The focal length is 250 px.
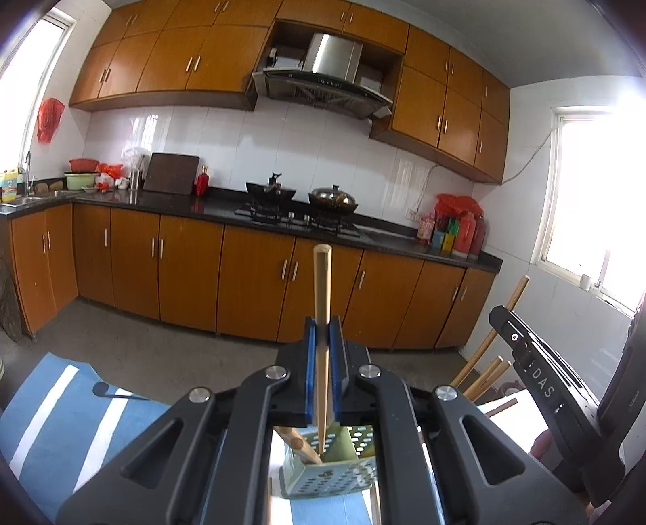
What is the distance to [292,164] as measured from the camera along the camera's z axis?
1.659 meters

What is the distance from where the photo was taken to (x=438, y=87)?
4.172ft

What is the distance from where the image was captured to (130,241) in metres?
1.089

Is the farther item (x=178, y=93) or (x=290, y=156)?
(x=290, y=156)

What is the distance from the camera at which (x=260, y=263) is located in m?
1.267

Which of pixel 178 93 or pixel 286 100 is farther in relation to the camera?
pixel 286 100

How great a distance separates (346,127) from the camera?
163.7 cm

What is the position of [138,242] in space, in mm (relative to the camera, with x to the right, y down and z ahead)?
(-1024, -115, 1103)

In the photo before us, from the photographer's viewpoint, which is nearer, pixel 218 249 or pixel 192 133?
pixel 218 249

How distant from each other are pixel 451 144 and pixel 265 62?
1.409 meters

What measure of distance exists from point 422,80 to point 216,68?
133.7cm

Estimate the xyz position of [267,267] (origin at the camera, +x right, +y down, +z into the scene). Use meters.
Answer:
(-0.290, 0.021, 1.281)

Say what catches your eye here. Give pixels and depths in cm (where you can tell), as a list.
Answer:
- kitchen cabinets (250,279): 128.9 cm
- pale green perforated holder (323,481)
- wooden chopstick (322,323): 11.4 cm
- thicker wooden handle (297,442)

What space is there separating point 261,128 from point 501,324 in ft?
5.933

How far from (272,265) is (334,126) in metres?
1.123

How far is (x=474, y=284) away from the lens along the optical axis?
1.557 m

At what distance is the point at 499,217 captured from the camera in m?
1.615

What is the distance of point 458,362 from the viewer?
1679mm
